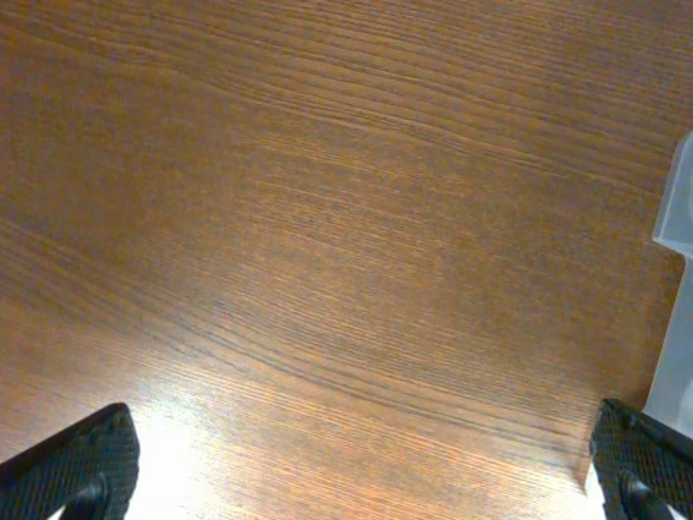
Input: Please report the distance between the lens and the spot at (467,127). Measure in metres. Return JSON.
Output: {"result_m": 0.267}
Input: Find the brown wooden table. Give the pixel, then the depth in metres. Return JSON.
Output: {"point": [266, 217], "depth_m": 0.296}
